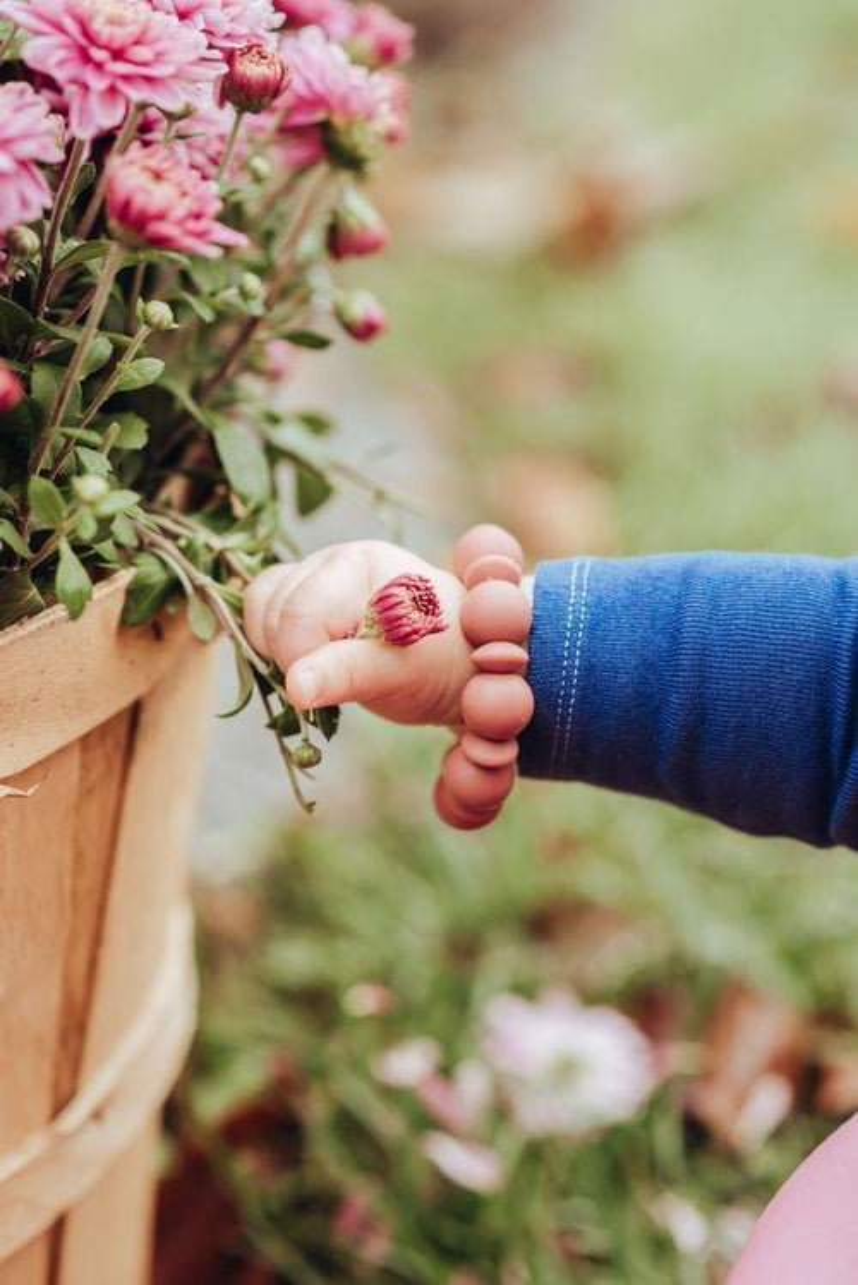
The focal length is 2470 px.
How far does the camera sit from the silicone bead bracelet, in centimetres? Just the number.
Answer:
54.0
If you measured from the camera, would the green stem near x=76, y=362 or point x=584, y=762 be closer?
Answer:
green stem near x=76, y=362
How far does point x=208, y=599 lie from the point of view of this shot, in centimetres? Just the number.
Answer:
52.3
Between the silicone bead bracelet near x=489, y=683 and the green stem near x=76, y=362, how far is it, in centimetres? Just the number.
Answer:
12.3
